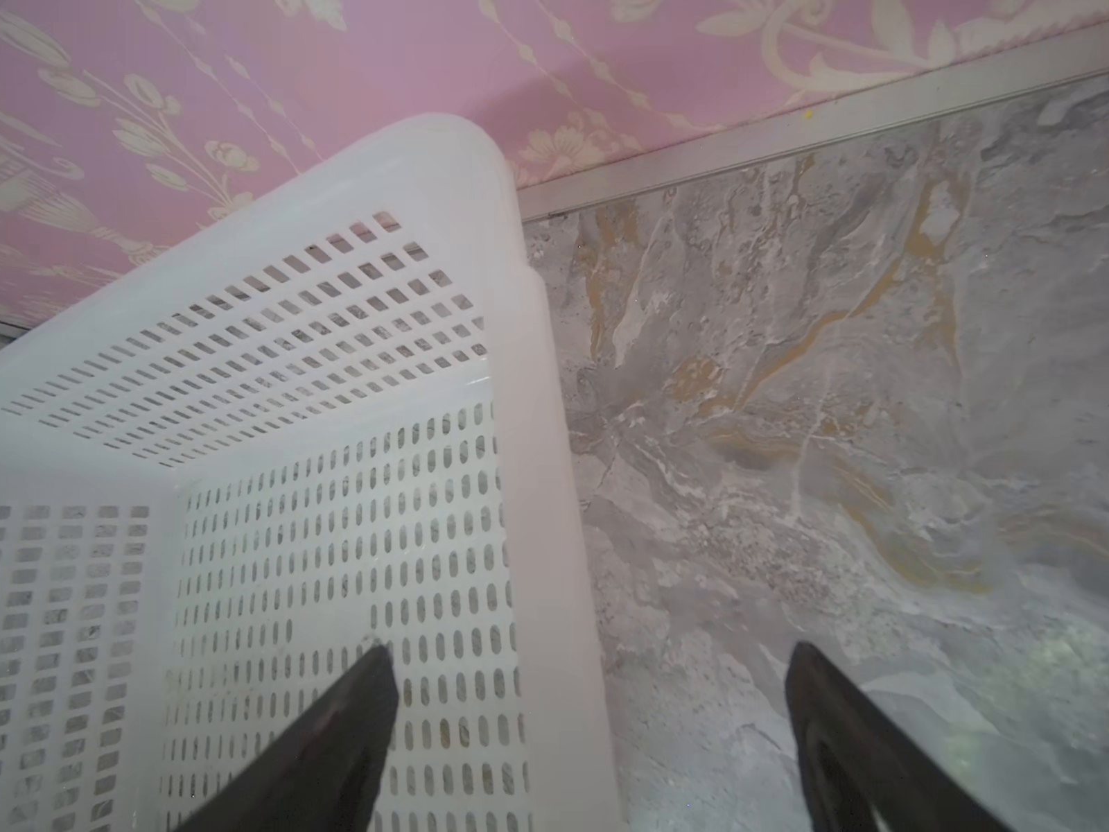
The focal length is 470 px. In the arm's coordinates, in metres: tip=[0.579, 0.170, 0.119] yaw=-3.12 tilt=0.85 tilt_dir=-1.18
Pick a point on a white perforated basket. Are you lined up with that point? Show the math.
White perforated basket: at (278, 361)
Going straight down, the gripper lands at: (581, 671)
Offset right in the picture ≈ -0.168 m
Offset up in the picture ≈ 0.105 m
Picture right, in the arm's axes = (cos(yaw), sin(yaw)) = (cos(-3.12), sin(-3.12)) = (-1.000, -0.022)
Picture up, in the arm's axes = (-sin(yaw), cos(yaw)) = (0.022, -1.000)
Move = offset right × picture right + offset up × picture up = -0.168 × (-1.000, -0.022) + 0.105 × (0.022, -1.000) = (0.170, -0.101) m
Goal = tip + move = (0.579, 0.170) + (0.170, -0.101) = (0.749, 0.069) m
Length of the move = √(0.170² + (-0.101)²) = 0.198 m
Lined up (within 0.02 m)? 0.198 ≥ 0.02, so no
